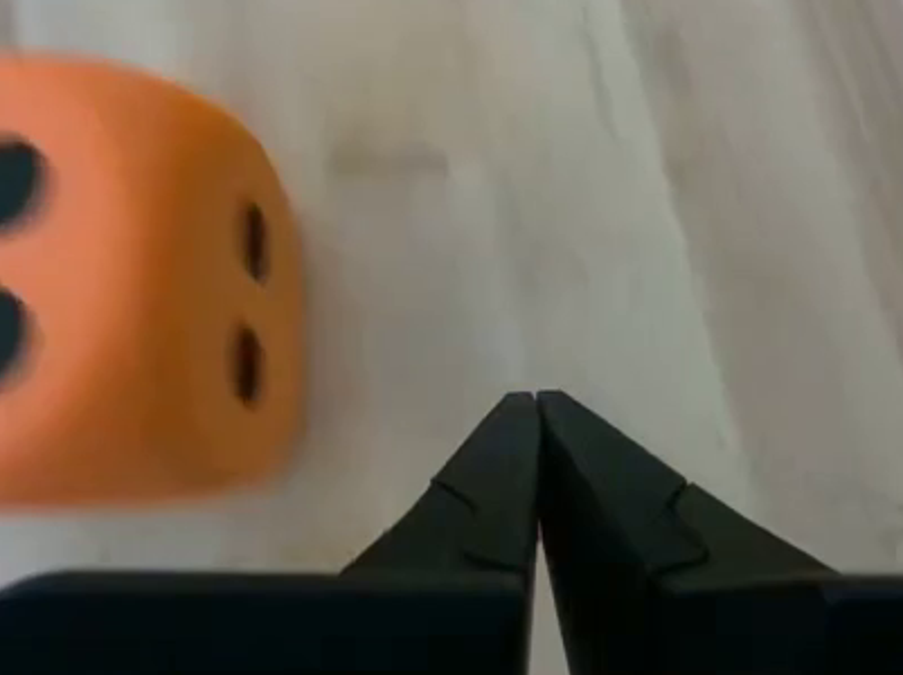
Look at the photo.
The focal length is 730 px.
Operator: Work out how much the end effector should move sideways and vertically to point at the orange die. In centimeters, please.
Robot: Left by 7.8 centimeters, up by 1.9 centimeters.
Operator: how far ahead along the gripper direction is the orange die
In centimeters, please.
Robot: ~0.8 centimeters.
